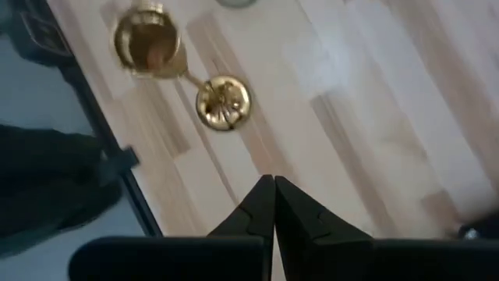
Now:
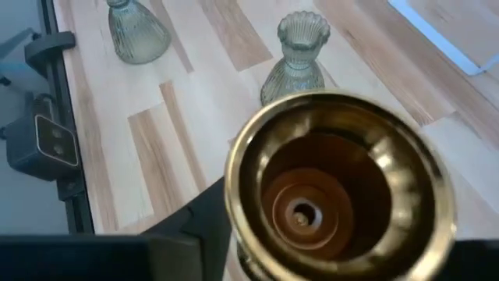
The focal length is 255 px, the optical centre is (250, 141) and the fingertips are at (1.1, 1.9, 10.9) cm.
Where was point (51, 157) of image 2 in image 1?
[47, 48]
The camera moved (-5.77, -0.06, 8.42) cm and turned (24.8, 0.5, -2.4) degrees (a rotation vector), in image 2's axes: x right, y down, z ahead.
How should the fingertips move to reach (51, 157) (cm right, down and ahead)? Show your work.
Match in image 1: (47, 48)
Lens distortion: small
Without the rotation = (47, 48) rotated by (-24.8, -0.5, 2.4) degrees = (58, 154)
Shift in x = 58 - 51 = 7 px, too small to triangulate
Estimated depth ≈ 21.3 cm
Right of the camera ≈ -16.8 cm
Down from the camera ≈ 1.3 cm
From the fingertips = (right, down, depth) - fingertips = (-16.8, 1.3, 21.3) - (1.1, 1.9, 10.9) = (-17.9, -0.6, 10.4) cm
Would the fingertips close on that exact spot? no
